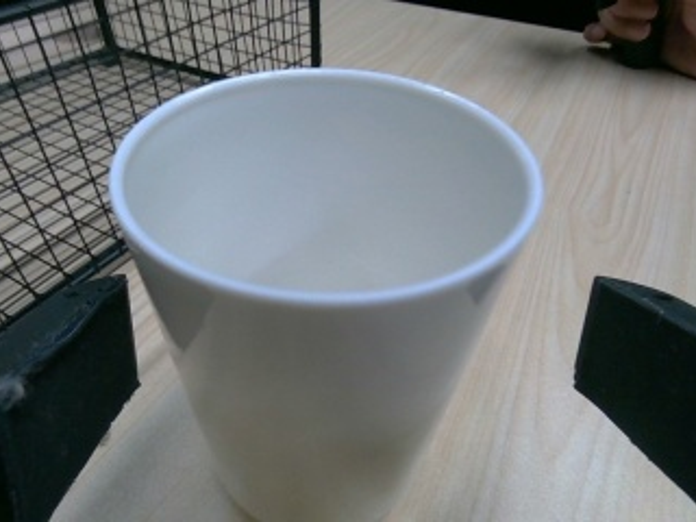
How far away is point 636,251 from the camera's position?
227 mm

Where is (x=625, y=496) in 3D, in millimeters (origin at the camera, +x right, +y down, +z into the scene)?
(80, 69, 143)

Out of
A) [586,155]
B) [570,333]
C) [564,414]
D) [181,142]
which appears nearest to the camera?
[181,142]

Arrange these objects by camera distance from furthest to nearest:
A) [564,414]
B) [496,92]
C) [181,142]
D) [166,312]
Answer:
[496,92] > [564,414] > [181,142] > [166,312]

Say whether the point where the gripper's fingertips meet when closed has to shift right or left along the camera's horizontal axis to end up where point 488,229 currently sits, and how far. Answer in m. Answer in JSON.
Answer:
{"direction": "right", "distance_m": 0.026}

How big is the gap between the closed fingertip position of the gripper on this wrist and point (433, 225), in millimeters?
24

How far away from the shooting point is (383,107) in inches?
4.30

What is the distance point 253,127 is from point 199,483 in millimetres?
102

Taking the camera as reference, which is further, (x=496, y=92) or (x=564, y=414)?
(x=496, y=92)

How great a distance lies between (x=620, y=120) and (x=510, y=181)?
0.967ft

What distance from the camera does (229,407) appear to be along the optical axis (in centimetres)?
8.2

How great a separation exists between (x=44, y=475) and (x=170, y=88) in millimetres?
321

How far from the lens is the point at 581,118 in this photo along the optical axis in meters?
0.326

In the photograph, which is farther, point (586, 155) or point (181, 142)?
point (586, 155)

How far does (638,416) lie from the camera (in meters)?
0.085

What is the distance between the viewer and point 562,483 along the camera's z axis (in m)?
0.144

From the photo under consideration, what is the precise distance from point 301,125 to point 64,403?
0.078m

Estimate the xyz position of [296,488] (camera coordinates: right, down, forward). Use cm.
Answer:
(-1.1, 4.8, 9.9)

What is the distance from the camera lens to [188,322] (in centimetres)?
6.7

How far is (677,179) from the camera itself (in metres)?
0.276

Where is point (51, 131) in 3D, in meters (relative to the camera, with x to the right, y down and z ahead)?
(-0.184, -0.081, 0.277)

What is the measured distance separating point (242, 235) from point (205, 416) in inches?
1.79

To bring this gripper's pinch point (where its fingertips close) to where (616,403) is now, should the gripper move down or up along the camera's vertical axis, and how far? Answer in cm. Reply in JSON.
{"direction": "down", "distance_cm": 1.9}

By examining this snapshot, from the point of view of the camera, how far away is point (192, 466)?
138 mm

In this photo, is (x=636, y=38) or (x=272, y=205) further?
(x=636, y=38)

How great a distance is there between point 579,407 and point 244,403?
131 millimetres

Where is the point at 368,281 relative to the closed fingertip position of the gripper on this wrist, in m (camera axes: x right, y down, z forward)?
(0.004, -0.001, 0.020)
